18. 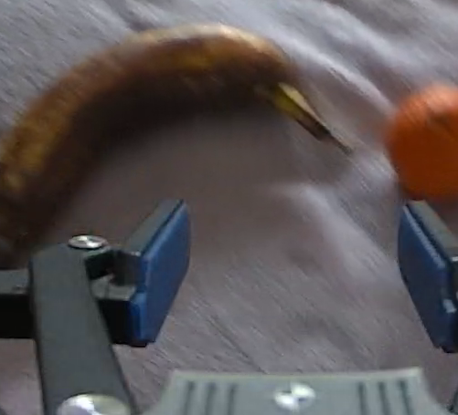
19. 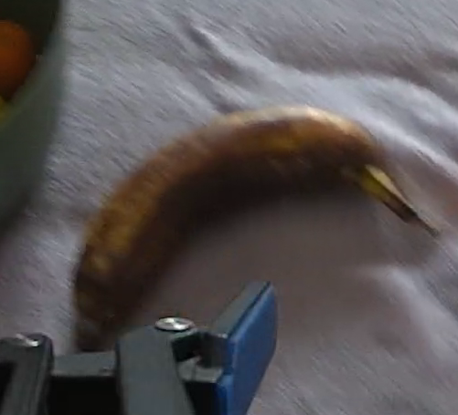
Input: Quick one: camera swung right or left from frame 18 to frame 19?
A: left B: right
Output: A
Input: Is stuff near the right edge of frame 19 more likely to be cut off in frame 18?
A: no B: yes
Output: A
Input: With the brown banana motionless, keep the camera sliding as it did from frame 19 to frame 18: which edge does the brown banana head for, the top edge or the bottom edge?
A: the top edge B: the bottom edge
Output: A
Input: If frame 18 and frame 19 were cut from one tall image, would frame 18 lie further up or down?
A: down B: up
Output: A
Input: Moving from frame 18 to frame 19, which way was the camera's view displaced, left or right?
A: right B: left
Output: B
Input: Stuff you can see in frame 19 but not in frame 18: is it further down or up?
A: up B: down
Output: A
